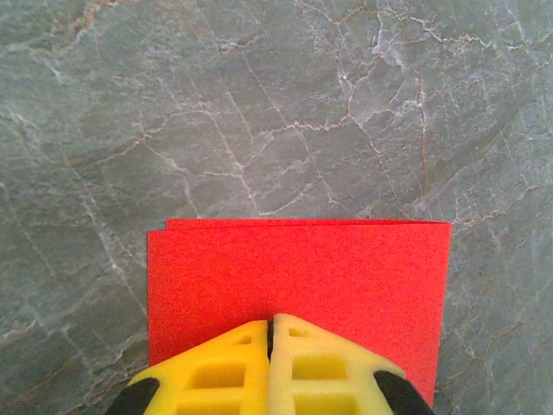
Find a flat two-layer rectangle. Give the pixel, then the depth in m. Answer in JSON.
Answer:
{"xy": [298, 268], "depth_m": 0.095}

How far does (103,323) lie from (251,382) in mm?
37

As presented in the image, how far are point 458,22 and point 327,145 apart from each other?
0.253 ft

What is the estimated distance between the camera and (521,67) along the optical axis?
14.6cm

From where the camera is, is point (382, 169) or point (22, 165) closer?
point (22, 165)

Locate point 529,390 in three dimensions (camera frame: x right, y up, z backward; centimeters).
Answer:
(12.5, -8.8, -16.4)

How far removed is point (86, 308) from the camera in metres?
0.073

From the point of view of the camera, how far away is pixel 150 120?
77mm

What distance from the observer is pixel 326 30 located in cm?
9.8

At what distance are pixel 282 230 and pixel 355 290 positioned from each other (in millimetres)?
32

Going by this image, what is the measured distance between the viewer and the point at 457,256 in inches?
5.21

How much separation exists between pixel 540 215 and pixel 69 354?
0.194 metres

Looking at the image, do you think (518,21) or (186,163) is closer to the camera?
(186,163)

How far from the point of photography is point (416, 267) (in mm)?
115

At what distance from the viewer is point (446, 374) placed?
5.24 inches

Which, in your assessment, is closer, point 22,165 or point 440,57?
point 22,165

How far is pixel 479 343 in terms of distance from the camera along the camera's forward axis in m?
0.143

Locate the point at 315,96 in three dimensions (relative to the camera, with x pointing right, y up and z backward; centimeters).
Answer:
(1.2, 3.2, -9.7)
